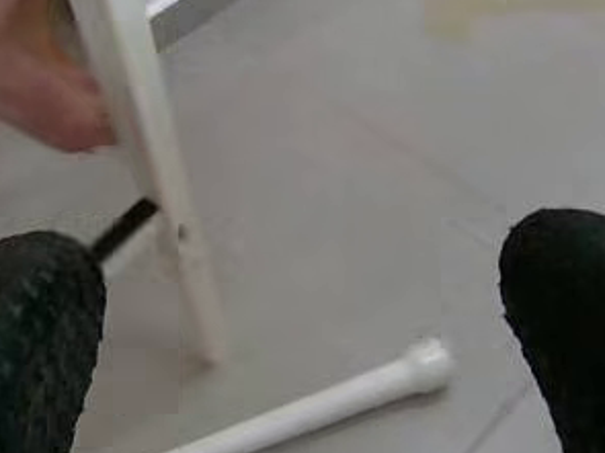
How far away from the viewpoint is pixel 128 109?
1.950 ft

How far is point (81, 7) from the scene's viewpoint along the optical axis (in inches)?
20.91

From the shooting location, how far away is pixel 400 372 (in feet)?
2.744

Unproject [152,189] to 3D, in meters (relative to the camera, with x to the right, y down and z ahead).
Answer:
(-0.120, -0.030, 0.661)

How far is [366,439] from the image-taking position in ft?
2.758

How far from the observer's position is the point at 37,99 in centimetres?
61.0

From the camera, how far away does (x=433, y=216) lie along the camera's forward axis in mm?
984

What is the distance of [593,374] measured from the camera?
0.085 m

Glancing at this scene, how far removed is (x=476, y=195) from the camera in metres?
0.998

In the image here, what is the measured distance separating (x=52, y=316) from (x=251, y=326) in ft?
2.742

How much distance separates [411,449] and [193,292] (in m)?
0.264

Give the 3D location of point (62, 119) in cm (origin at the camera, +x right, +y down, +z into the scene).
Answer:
(-18.3, -8.2, 62.7)

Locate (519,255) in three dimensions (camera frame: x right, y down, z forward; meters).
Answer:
(0.026, 0.003, 0.104)

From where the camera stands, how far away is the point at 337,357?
2.919 feet
